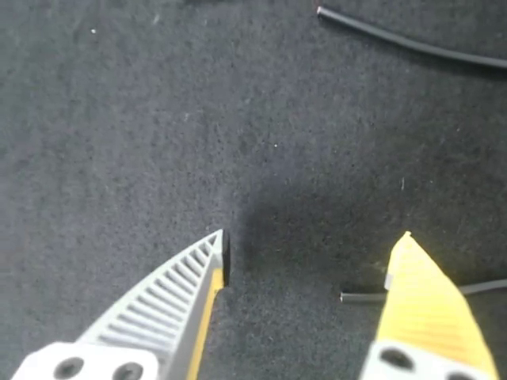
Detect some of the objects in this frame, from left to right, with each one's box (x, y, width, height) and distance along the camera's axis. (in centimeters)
- black cable: [317, 6, 190, 63]; 12.0 cm
- black cable: [340, 279, 167, 24]; 13.0 cm

